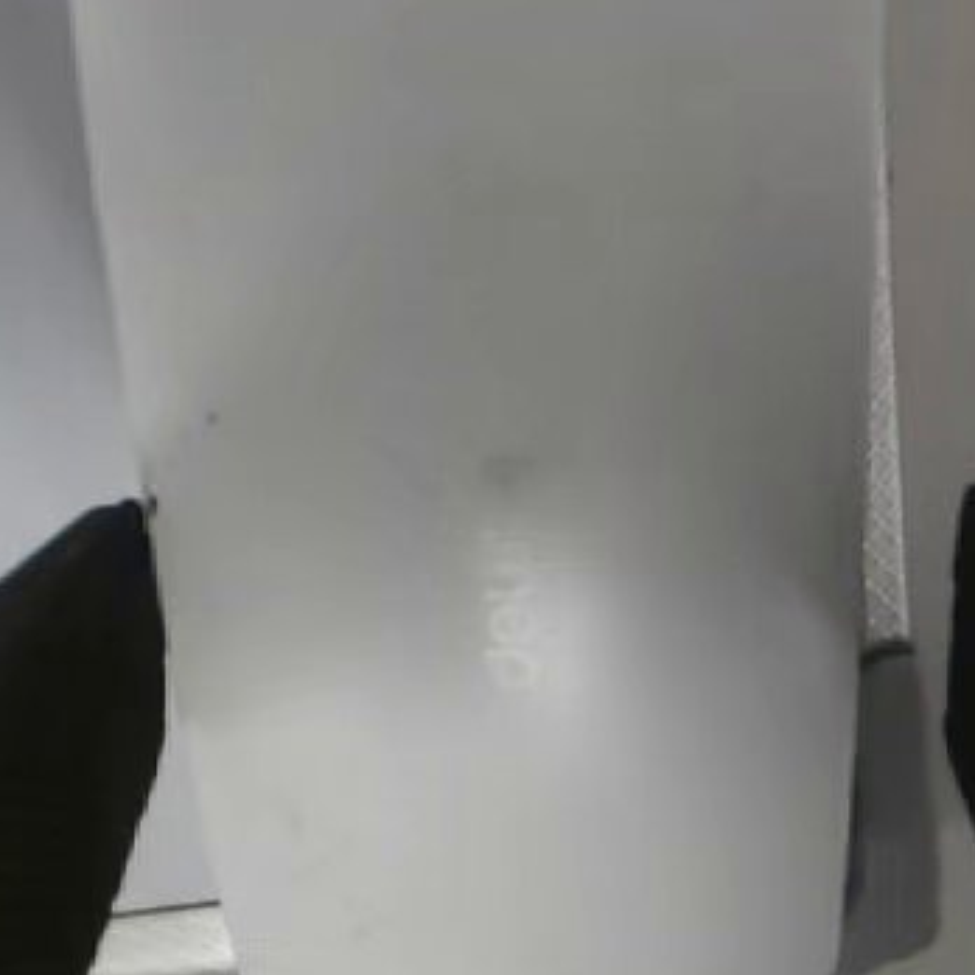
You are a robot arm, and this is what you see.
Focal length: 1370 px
The in-plane displacement between the gripper axis and the eraser at 480,298 amounts to 6 mm to the left and 26 mm up.
The distance between the lens and the eraser at 480,298 is 113 mm.
